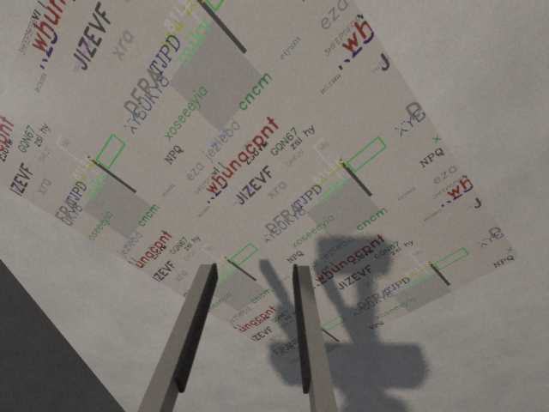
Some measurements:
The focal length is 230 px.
What's the z-distance of the point at (9,318) from the camera? -> 41.7 cm
Depth reading at the point at (446,295)? -> 17.9 cm
How much distance separates the camera from the point at (128,216)? -> 15.3 cm
Estimate how far from the lens the point at (288,104) is. -> 11.8 cm
Distance between the point at (453,83) and the point at (9,318) please -> 70.6 cm
In this picture, how far from the camera is the point at (283,346)? -> 21.5 cm
Guess how far the point at (381,3) is from the lens. -> 9.8 cm
